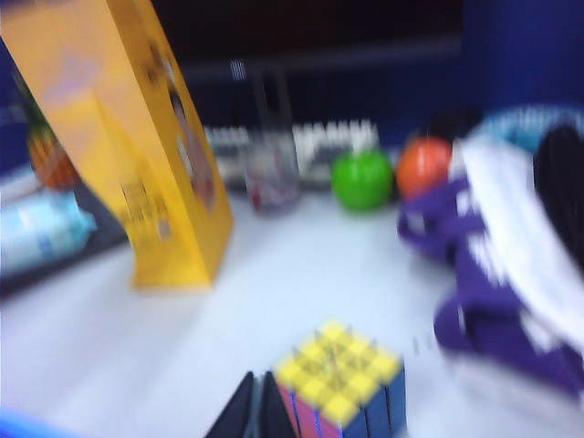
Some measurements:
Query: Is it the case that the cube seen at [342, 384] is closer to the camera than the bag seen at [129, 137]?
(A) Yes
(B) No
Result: (A) Yes
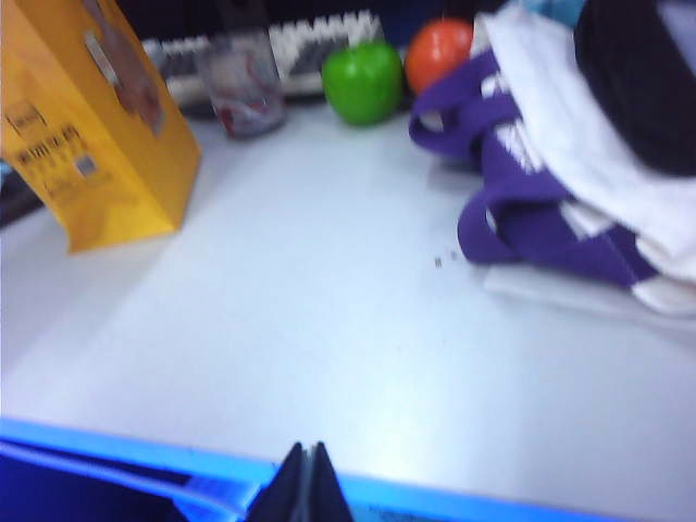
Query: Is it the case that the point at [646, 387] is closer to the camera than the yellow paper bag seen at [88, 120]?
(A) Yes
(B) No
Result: (A) Yes
